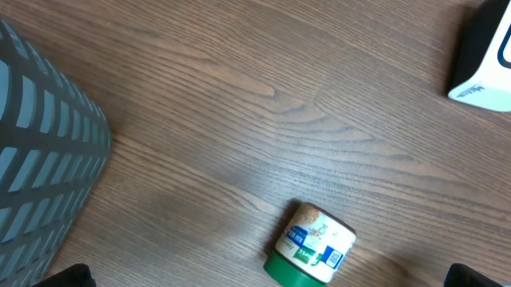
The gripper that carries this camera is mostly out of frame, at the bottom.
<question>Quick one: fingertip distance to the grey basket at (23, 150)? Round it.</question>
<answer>The grey basket at (23, 150) is 5in away.</answer>
